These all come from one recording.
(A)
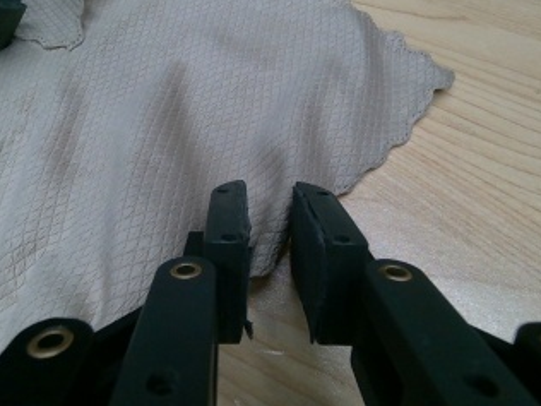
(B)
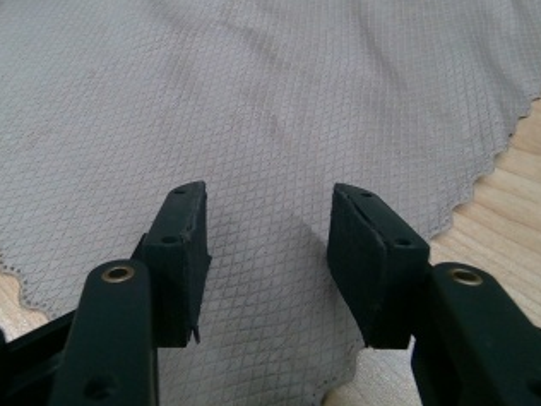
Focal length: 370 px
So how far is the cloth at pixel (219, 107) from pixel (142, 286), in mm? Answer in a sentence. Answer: The direct distance between the cloth at pixel (219, 107) and pixel (142, 286) works out to 92 mm.
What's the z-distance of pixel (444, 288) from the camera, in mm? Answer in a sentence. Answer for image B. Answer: In camera coordinates, pixel (444, 288) has a depth of 65 mm.
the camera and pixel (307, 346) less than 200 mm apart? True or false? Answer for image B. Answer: true
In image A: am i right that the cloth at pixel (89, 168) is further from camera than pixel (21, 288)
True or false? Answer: true
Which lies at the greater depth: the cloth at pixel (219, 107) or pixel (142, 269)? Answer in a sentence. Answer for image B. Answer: Comparing how far the cloth at pixel (219, 107) and pixel (142, 269) are from the camera, the farther is the cloth at pixel (219, 107).
